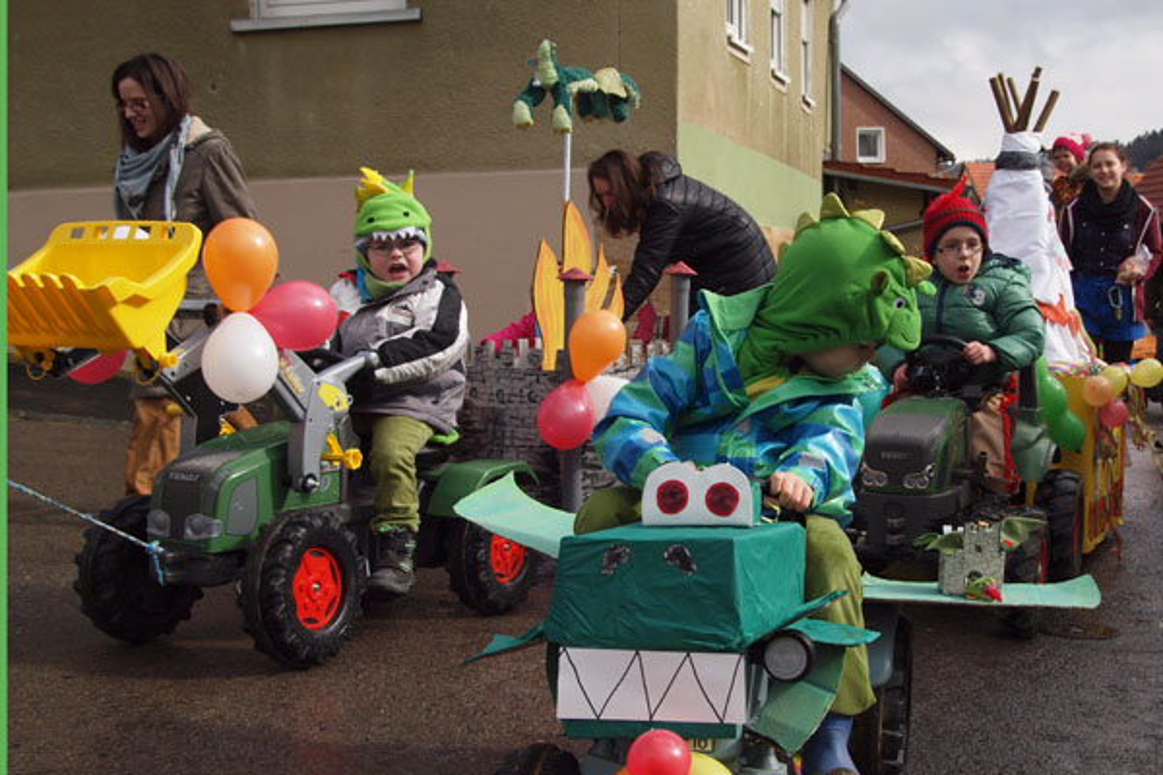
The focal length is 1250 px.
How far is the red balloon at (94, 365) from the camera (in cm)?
424.2
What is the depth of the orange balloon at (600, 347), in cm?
518.4
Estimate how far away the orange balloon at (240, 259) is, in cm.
398.2
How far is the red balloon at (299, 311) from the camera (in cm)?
410.9
